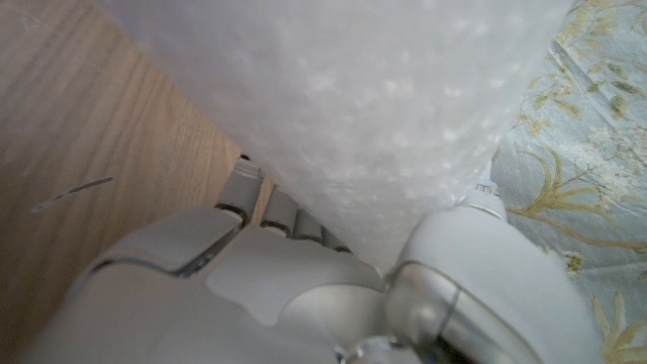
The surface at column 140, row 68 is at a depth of 17.9 centimetres.
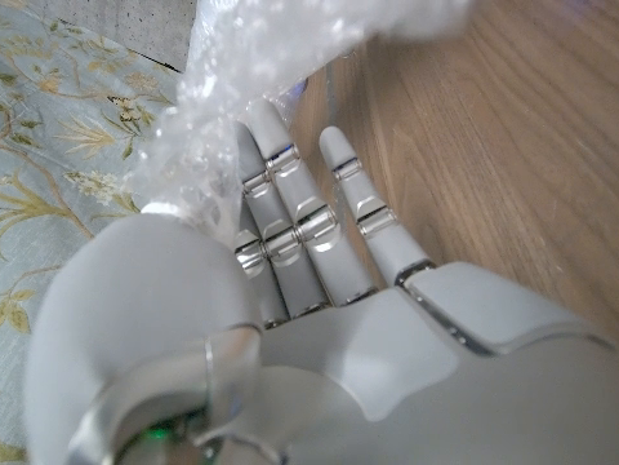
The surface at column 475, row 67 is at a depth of 24.9 centimetres.
